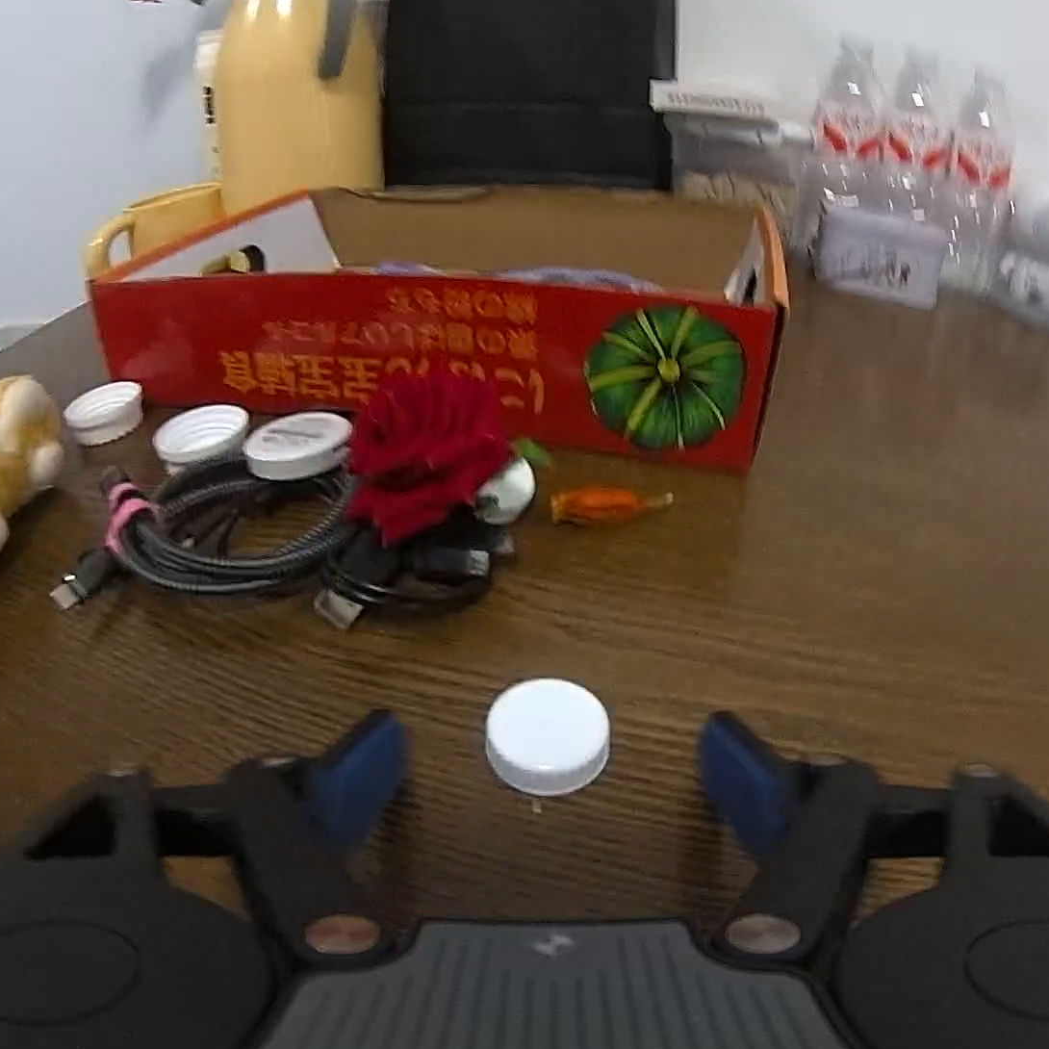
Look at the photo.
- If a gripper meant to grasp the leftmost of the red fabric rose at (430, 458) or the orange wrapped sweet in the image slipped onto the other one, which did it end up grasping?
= the orange wrapped sweet
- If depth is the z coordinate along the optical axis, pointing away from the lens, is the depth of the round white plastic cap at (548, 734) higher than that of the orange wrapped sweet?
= no
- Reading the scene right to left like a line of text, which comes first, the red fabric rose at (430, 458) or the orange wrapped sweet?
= the orange wrapped sweet
